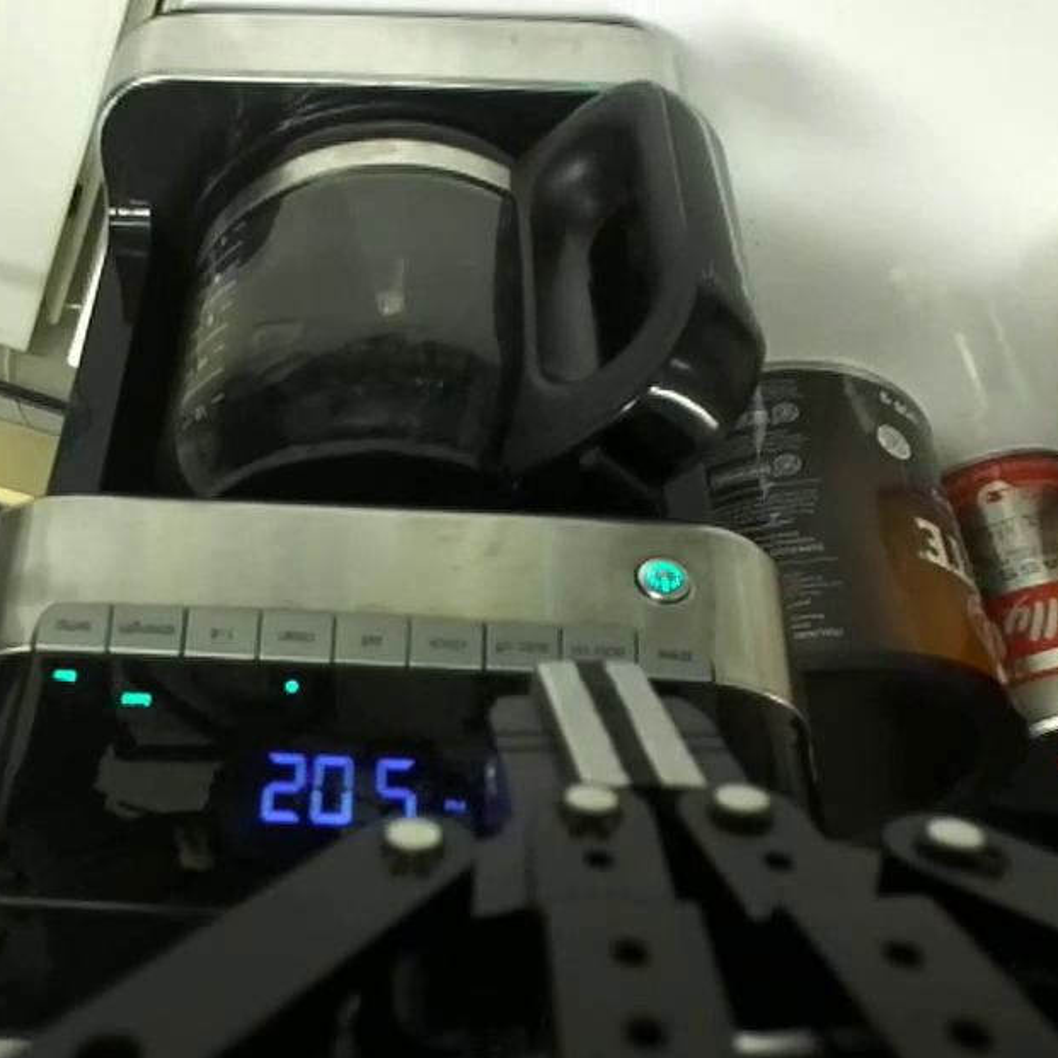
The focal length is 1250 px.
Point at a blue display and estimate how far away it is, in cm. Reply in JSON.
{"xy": [319, 786], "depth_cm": 25.3}
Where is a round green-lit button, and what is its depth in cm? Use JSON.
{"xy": [660, 581], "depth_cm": 27.1}
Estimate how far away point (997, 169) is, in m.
0.473
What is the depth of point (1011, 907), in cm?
11.3
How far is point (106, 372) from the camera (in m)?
0.389
